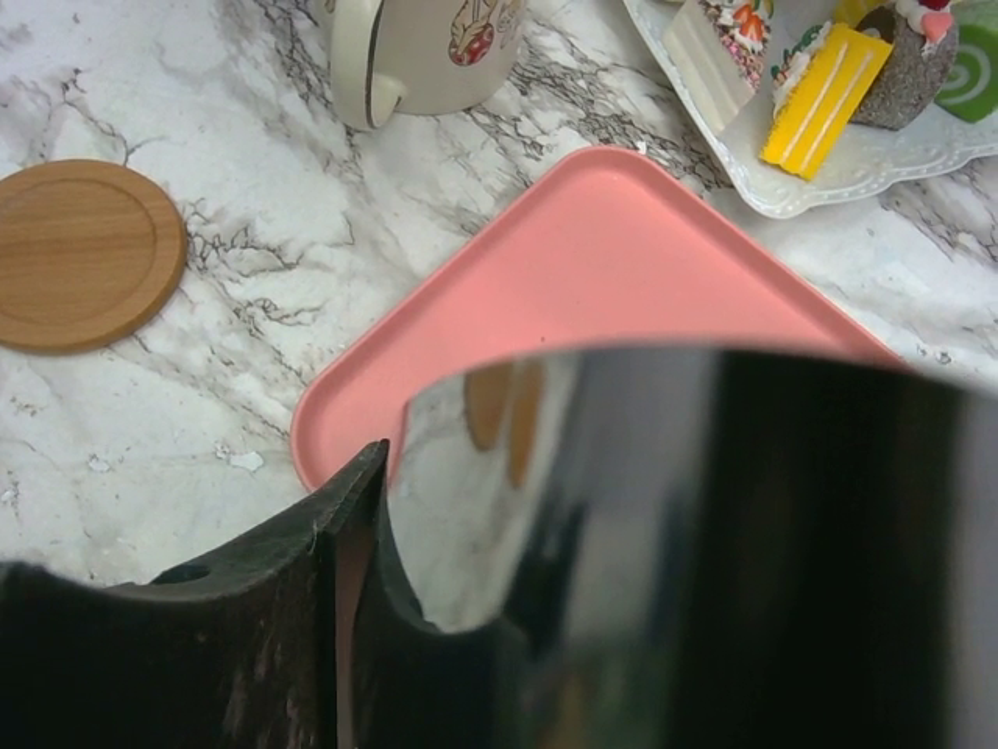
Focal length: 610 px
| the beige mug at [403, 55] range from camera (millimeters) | 270 |
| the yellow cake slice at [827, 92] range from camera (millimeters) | 306 |
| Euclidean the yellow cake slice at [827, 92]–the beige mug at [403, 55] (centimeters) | 21.2 |
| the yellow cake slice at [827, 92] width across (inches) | 1.6 |
